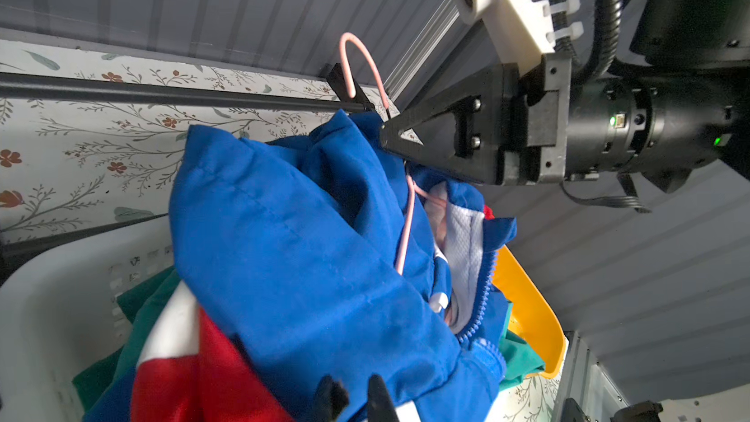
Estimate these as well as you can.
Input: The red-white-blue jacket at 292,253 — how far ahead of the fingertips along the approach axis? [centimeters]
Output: 3.8 cm.
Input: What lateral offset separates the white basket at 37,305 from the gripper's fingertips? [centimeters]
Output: Left 14.8 cm.
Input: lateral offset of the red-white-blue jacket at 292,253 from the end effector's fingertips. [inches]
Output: Left 0.9 in.
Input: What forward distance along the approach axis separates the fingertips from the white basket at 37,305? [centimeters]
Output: 4.9 cm.
